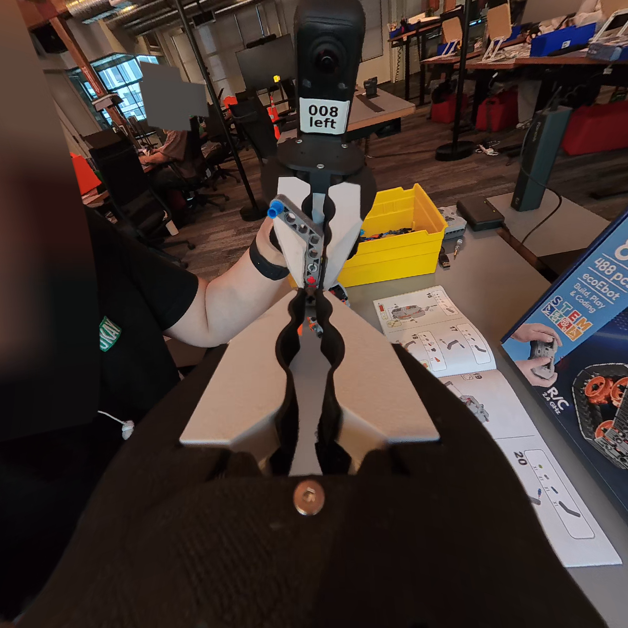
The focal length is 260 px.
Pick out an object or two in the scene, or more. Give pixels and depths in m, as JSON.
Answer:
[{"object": "open instruction booklet", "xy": [442, 326], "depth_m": 0.399}, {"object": "tall kit box", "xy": [577, 340], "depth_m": 0.257}, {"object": "blue pin", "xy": [274, 208], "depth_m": 0.127}, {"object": "beam", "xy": [299, 224], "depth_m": 0.127}]

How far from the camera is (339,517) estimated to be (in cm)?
4.7

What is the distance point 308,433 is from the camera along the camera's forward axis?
343mm

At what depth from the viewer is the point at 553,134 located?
48.5cm

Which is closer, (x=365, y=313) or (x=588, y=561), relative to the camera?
(x=588, y=561)

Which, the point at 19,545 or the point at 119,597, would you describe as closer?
the point at 119,597

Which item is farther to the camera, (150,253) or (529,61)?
(529,61)

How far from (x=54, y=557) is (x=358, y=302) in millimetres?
476

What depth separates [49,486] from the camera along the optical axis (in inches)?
8.92

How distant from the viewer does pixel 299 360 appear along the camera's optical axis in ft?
1.422

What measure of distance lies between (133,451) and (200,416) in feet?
0.051

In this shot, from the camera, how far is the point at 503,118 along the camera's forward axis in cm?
286.8

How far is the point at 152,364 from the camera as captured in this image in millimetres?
360

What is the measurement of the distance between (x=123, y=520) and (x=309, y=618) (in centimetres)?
3.8

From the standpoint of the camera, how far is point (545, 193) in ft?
2.024

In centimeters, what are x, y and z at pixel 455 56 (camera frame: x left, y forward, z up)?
(-167.7, 313.2, 305.7)

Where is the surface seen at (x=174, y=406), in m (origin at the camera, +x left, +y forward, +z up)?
(0.038, 0.072, -0.025)

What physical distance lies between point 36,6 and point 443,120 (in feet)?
21.806
